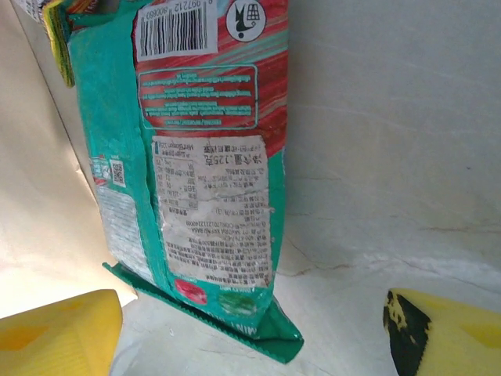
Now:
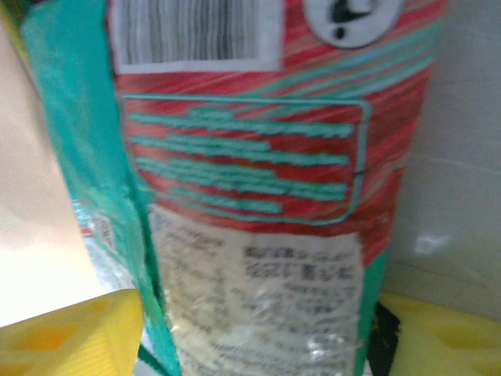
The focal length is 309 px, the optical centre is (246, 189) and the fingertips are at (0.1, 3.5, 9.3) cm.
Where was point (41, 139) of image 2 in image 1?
[57, 137]
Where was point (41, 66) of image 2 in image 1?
[81, 65]
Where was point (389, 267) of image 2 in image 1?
[295, 181]
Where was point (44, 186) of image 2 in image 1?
[58, 172]
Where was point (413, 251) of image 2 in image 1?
[307, 168]
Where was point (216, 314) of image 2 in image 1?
[190, 199]
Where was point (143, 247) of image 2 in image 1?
[146, 171]
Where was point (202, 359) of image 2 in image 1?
[181, 244]
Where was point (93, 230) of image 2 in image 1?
[107, 178]
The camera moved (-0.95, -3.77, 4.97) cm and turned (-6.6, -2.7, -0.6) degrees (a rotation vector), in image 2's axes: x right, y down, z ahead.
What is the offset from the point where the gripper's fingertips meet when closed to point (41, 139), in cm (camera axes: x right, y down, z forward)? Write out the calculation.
Same point in image 1: (57, 137)
Lens distortion: small
With the camera's turn undone = (57, 137) rotated by (6.6, 2.7, 0.6) degrees = (73, 100)
Parallax in y = 100 - 139 = -39 px
Pixels from centre = 100 - 189 = -89 px
Depth = (focal length * move down - pixels from centre * move ahead) / parallax = (309 * (-3.77) - (-89) * 4.97) / (-39) = (-1164.93 - (-442.33)) / (-39) = -722.6 / (-39) = 18.5 cm
Right of the camera: about -12.5 cm
Down from the camera: about -3.0 cm
Offset = (right, down, depth) - fingertips = (-12.5, -3.0, 18.5) - (0.1, 3.5, 9.3) = (-12.6, -6.5, 9.2) cm
Is that point where the fingertips would close? no
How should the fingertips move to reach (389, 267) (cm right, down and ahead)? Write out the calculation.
Same point in image 1: (295, 181)
Lens distortion: small
With the camera's turn undone = (295, 181) rotated by (6.6, 2.7, 0.6) degrees = (311, 145)
Parallax in y = 145 - 267 = -122 px
Pixels from centre = 145 - 189 = -44 px
Depth = (focal length * move down - pixels from centre * move ahead) / parallax = (309 * (-3.77) - (-44) * 4.97) / (-122) = (-1164.93 - (-218.68)) / (-122) = -946.25 / (-122) = 7.8 cm
Right of the camera = (x - centre x) * depth / focal length = (389 - 246) * 7.8 / 309 = 3.6 cm
Down from the camera = (y - centre y) * depth / focal length = (267 - 189) * 7.8 / 309 = 2.0 cm
Offset = (right, down, depth) - fingertips = (3.6, 2.0, 7.8) - (0.1, 3.5, 9.3) = (3.5, -1.5, -1.5) cm
Is that point where the fingertips would close? no
